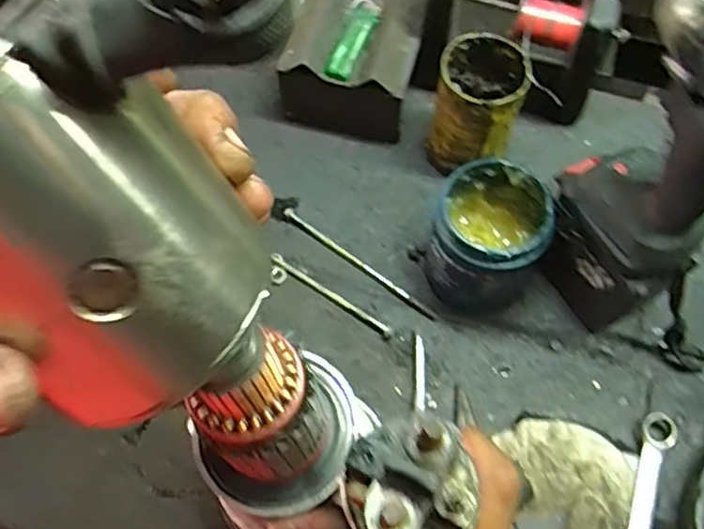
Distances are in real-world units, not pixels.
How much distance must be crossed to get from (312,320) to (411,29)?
0.944 feet

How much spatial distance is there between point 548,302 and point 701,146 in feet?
0.69

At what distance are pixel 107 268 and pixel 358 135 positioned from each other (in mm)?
536

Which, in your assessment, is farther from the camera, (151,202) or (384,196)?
(384,196)

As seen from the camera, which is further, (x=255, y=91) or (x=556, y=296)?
(x=255, y=91)

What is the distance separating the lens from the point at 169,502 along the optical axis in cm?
50.4

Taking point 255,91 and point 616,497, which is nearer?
point 616,497

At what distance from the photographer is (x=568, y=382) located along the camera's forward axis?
0.54 meters

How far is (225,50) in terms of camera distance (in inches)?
4.86

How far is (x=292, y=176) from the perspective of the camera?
0.62 m

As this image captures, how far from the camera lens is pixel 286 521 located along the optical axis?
0.30 metres

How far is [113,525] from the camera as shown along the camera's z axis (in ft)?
1.63

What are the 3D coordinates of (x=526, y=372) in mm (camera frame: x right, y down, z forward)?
(147, 92, 545)

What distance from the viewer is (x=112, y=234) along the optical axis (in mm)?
140

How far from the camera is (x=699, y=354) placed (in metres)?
0.54

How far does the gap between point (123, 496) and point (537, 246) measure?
0.38 metres

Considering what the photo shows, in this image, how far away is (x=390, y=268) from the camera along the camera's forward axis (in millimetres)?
590

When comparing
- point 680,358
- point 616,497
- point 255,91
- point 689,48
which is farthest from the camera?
point 255,91

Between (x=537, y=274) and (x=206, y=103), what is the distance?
1.439 feet

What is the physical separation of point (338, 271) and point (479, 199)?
0.14 metres

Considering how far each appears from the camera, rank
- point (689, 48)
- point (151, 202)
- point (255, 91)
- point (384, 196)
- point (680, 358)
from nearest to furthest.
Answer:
point (151, 202), point (689, 48), point (680, 358), point (384, 196), point (255, 91)

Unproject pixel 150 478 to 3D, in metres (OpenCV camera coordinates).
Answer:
(-0.160, 0.171, 0.509)

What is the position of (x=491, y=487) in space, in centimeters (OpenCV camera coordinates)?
(6.0, 9.7, 27.8)
